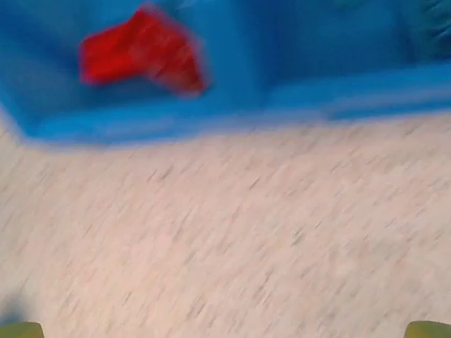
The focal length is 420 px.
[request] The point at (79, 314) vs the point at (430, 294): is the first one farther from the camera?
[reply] yes
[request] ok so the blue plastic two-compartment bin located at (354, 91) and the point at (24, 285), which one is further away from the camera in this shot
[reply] the point at (24, 285)
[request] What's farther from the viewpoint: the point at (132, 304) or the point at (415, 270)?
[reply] the point at (132, 304)
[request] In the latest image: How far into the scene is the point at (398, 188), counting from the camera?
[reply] 248 mm
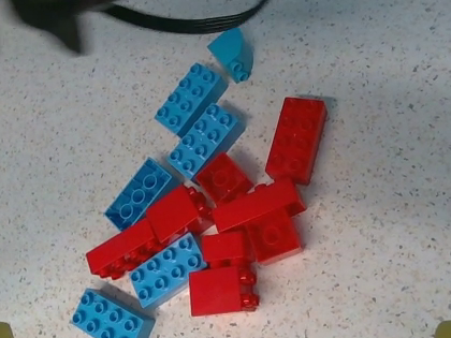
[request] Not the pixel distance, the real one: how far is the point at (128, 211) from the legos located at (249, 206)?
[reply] 115 mm
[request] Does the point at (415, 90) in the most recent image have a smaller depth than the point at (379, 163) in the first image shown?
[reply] no
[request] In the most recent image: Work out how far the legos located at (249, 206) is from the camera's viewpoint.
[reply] 305 mm
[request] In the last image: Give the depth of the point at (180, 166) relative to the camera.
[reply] 350 mm
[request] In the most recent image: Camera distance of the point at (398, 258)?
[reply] 287 mm
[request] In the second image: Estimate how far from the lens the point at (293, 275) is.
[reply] 308 mm
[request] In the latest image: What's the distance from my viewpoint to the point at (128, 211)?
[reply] 358 mm
